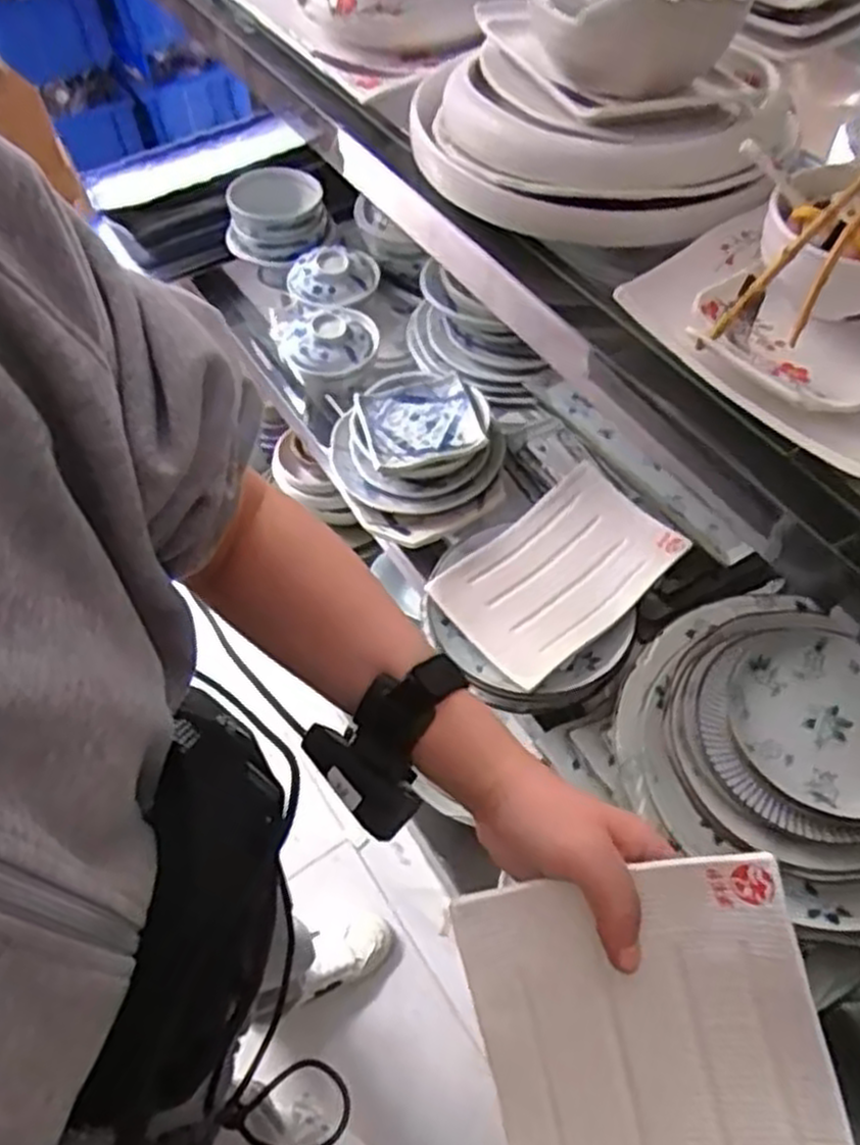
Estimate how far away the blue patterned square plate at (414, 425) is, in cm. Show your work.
Edge pixels: (357, 420), (490, 421)
True size ≈ 14.7 cm
Apparent size = √((490 - 357)² + (421 - 420)²) = 133 px
Focal length ≈ 810 px
Depth = focal length × true size / apparent size = 810 × 14.7 / 133 = 89.5 cm
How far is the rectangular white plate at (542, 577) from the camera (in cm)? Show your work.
Edge pixels: (469, 643), (637, 505)
True size ≈ 20.6 cm
Apparent size = √((637 - 469)² + (643 - 505)²) = 217 px
Depth = focal length × true size / apparent size = 810 × 20.6 / 217 = 76.9 cm
